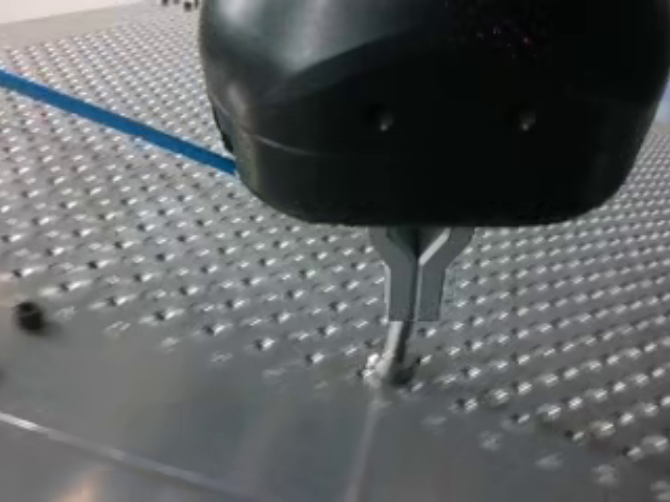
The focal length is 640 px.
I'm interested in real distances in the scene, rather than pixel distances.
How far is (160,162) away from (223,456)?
0.751ft

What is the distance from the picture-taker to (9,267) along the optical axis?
26.0 cm

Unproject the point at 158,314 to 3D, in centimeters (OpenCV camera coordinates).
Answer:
(-6.8, 2.4, 25.0)

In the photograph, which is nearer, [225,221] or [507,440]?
[507,440]

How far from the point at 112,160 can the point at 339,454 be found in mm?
241

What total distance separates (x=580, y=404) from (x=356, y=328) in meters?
0.09

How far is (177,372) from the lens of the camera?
22.2cm

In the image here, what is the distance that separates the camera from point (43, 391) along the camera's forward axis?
0.667 feet

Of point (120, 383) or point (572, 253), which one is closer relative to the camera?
point (120, 383)

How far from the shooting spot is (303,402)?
218mm

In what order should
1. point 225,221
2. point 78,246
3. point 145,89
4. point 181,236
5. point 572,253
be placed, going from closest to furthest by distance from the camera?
point 78,246, point 181,236, point 225,221, point 572,253, point 145,89

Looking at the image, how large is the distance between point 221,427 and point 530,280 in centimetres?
19.1

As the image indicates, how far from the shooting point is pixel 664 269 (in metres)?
0.37

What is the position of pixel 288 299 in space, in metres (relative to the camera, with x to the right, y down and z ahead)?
(-0.020, 0.021, 0.275)

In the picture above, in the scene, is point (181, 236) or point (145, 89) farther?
point (145, 89)

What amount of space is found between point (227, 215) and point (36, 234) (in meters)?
0.09

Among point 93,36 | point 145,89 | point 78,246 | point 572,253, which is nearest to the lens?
point 78,246

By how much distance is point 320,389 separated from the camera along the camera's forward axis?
22.6 cm

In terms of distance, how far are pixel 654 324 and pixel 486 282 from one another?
8.5cm

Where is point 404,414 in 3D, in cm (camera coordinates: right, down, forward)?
(2.4, 5.7, 22.1)

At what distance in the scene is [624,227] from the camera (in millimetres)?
421

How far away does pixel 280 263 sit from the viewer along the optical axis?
30.0cm

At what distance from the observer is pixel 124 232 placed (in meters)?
0.30
